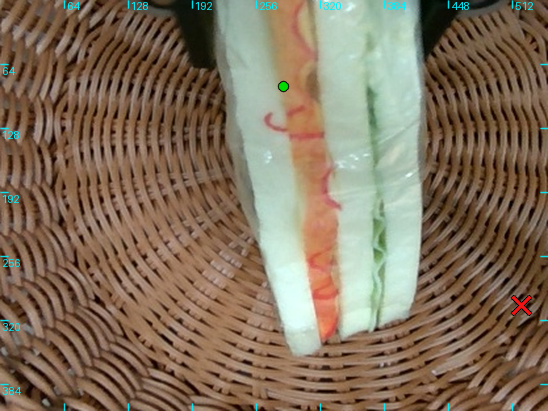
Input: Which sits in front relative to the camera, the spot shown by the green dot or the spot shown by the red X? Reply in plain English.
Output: Between the spot shown by the red X and the spot shown by the green dot, the nearer to the camera turns out to be the spot shown by the green dot.
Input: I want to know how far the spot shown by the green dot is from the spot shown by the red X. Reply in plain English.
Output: Going straight from the spot shown by the green dot to the spot shown by the red X covers 14.0 centimetres.
